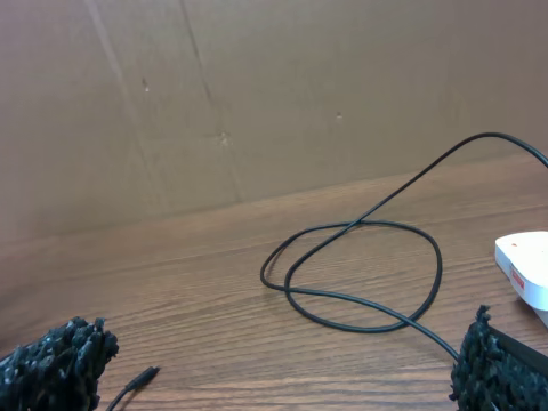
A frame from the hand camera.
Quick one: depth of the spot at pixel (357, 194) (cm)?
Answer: 57.6
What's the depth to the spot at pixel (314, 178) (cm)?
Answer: 63.2
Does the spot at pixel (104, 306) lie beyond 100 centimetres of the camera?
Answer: no
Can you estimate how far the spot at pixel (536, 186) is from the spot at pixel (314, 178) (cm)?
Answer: 31.7
